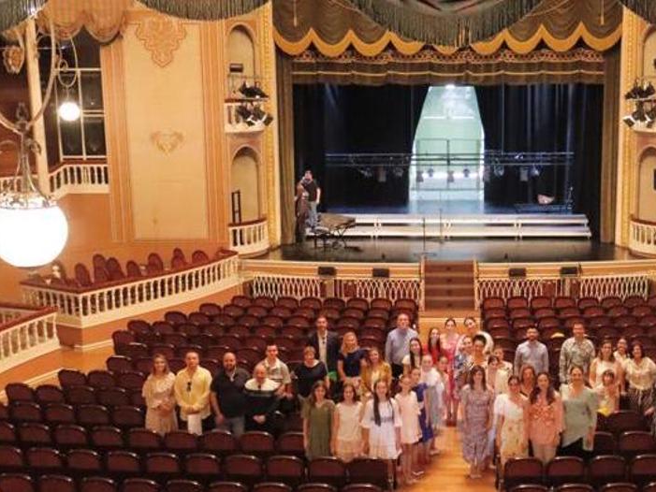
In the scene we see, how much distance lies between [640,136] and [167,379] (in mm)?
12379

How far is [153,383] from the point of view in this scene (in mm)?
10261

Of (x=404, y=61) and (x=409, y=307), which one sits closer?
(x=409, y=307)

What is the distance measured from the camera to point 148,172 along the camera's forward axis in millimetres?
19328

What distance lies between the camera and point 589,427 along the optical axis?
923 cm

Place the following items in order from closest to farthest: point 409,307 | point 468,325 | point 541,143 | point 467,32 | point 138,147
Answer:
point 467,32 < point 468,325 < point 409,307 < point 138,147 < point 541,143

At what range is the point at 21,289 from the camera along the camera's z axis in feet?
60.1

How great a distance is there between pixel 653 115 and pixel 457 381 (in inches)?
376

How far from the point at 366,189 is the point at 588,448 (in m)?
15.4

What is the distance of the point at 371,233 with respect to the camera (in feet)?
69.8

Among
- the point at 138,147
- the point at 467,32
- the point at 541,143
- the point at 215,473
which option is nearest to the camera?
the point at 467,32

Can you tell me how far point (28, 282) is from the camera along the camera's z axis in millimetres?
15938

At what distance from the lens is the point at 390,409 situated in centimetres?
931

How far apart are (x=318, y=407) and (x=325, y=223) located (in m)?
11.0

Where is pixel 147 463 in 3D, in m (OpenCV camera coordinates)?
(-1.56, 1.88, 9.23)

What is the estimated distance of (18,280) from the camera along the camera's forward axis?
18.8 m

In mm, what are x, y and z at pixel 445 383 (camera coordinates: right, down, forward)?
(1221, 1419, 10890)

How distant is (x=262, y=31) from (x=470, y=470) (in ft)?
38.2

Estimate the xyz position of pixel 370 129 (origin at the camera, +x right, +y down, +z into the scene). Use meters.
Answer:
(0.98, -2.70, 24.47)

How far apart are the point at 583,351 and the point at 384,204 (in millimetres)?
13594

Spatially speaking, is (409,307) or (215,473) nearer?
(215,473)

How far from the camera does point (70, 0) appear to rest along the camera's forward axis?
17641mm

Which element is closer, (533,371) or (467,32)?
(467,32)
